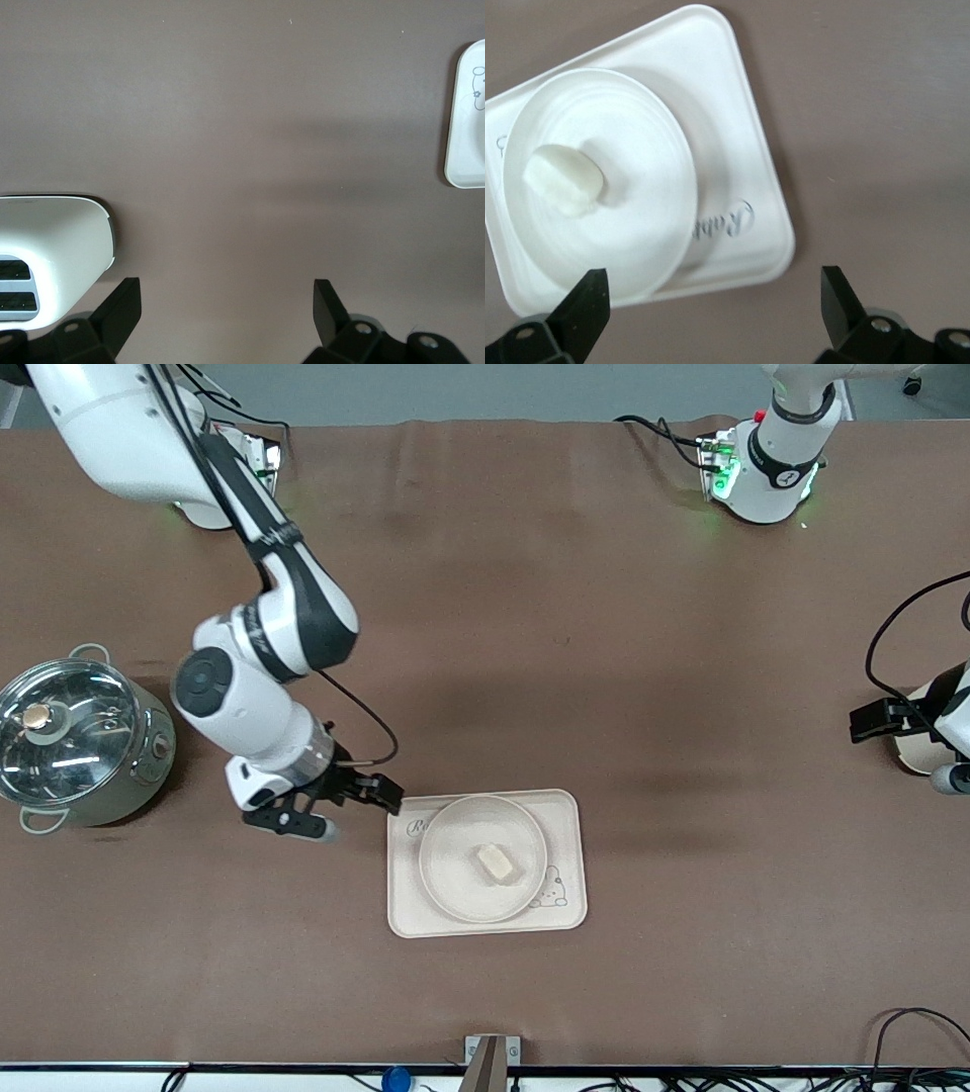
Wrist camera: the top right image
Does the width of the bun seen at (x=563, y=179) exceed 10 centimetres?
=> Nope
